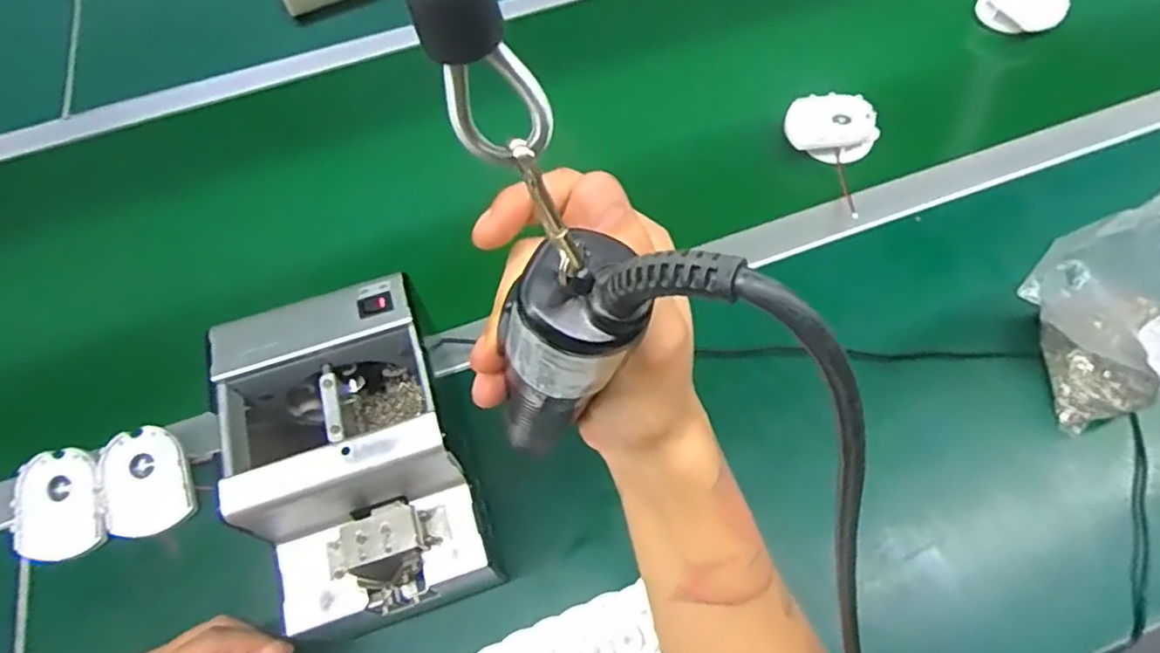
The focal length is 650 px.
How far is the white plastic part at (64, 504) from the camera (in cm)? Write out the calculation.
Edges: (58, 450), (58, 562)
Actual size ≈ 8.1 cm
Size in the image = 562 − 450 = 112 px
Distance from the camera = focal length × actual size / size in the image = 650 × 8.1 / 112 = 47.0 cm
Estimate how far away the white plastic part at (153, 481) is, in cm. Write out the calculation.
Edges: (146, 425), (146, 537)
Actual size ≈ 8.3 cm
Size in the image = 537 − 425 = 112 px
Distance from the camera = focal length × actual size / size in the image = 650 × 8.3 / 112 = 48.2 cm
